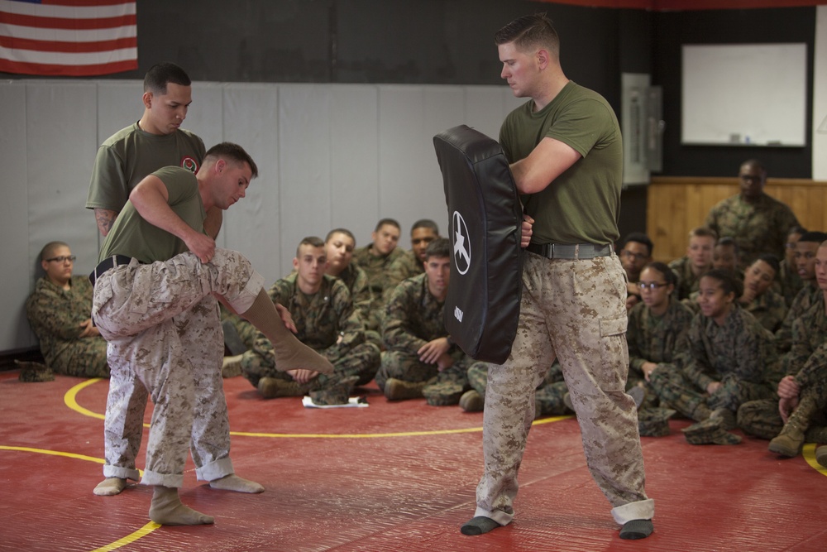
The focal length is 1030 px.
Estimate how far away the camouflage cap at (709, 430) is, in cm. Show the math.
Edge pixels: (684, 436), (740, 436)
Real size ≈ 29.6 cm
Size in the image = 740 - 684 = 56 px
Distance = focal length * real size / size in the image = 1030 * 29.6 / 56 = 544.4 cm
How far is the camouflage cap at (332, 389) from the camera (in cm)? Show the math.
Edge pixels: (310, 391), (352, 391)
Real size ≈ 27.4 cm
Size in the image = 352 - 310 = 42 px
Distance = focal length * real size / size in the image = 1030 * 27.4 / 42 = 672.0 cm
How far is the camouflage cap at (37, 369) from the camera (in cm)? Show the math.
Edge pixels: (15, 360), (54, 378)
Real size ≈ 31.4 cm
Size in the image = sqrt((54 - 15)^2 + (378 - 360)^2) = 43 px
Distance = focal length * real size / size in the image = 1030 * 31.4 / 43 = 752.1 cm
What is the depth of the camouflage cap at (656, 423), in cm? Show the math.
Edge pixels: (637, 412), (675, 412)
Real size ≈ 20.6 cm
Size in the image = 675 - 637 = 38 px
Distance = focal length * real size / size in the image = 1030 * 20.6 / 38 = 558.4 cm
